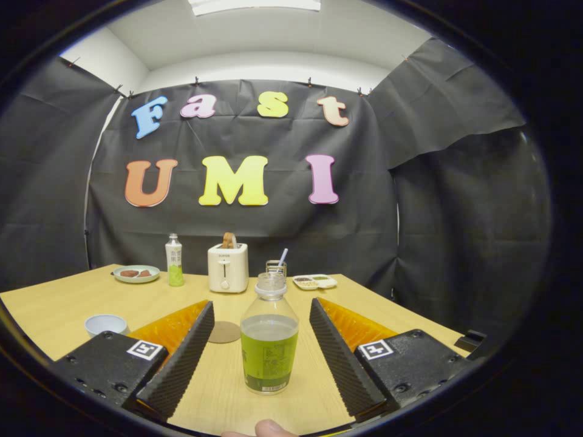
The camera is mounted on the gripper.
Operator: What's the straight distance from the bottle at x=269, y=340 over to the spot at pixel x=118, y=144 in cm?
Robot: 140.2
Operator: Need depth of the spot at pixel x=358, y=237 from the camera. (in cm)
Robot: 96.7
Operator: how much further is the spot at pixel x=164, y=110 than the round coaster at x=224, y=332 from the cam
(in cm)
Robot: 52.7
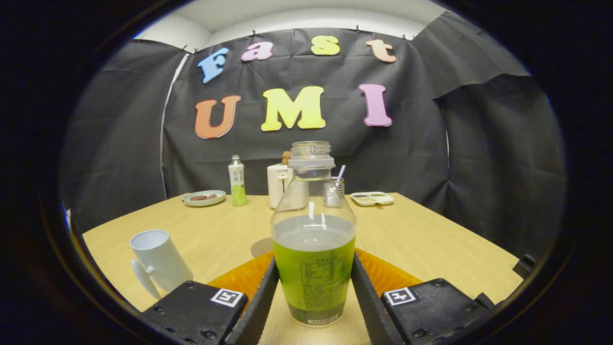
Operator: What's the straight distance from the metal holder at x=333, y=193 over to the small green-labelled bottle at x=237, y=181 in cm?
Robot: 56.3
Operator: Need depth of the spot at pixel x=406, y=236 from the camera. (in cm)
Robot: 31.8
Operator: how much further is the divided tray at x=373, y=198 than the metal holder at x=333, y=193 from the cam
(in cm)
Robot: 50.9
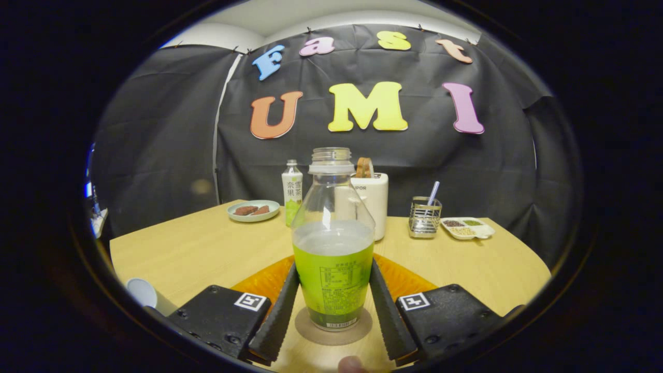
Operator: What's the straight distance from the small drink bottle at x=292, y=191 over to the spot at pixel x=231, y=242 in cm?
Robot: 23.1
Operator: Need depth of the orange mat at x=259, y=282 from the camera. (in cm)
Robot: 8.6
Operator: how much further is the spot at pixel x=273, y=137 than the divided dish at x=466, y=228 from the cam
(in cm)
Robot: 35.9
